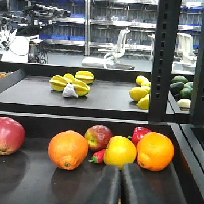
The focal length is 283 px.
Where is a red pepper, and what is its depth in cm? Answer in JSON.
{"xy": [141, 133], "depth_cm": 76.9}
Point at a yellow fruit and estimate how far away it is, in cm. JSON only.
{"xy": [120, 150], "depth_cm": 66.7}
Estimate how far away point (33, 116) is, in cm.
82.9
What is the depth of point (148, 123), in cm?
83.7
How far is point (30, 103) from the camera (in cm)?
93.1
